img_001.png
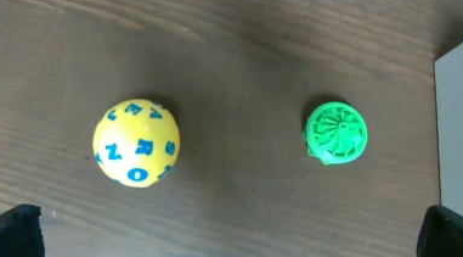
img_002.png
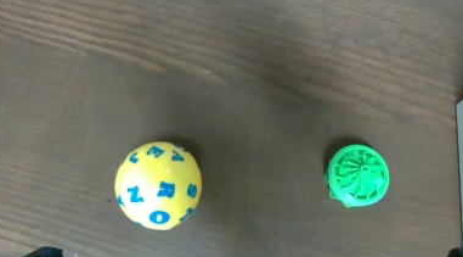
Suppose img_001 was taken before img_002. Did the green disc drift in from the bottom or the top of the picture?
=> the top
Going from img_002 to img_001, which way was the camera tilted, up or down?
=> down
